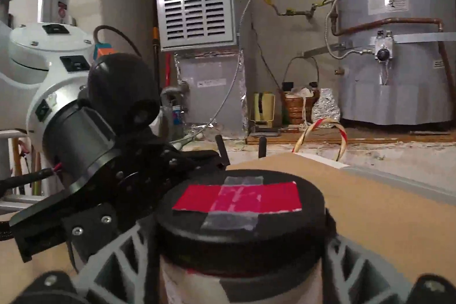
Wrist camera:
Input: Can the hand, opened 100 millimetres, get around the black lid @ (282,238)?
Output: Yep.
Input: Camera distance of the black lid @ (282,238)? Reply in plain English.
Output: Its depth is about 91 millimetres.
